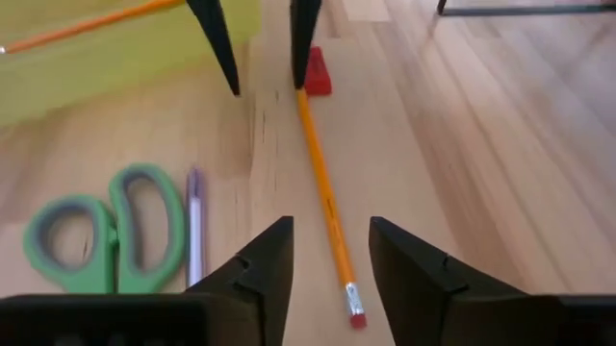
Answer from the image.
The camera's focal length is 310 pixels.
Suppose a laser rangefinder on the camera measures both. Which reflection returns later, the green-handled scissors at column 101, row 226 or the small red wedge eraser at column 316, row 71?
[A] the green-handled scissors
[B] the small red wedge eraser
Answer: [B]
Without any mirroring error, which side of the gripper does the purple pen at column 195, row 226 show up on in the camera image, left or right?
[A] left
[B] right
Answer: [A]
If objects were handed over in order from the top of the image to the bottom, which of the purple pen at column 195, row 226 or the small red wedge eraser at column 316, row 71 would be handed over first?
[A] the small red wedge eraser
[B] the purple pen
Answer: [A]
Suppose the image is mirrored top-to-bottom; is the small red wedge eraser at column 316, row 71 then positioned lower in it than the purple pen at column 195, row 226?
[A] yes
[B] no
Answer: [A]
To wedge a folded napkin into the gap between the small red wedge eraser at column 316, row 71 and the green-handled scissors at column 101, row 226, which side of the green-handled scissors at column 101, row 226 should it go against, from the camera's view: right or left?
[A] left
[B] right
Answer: [B]
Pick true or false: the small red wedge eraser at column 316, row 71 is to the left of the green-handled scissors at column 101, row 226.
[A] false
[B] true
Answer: [A]
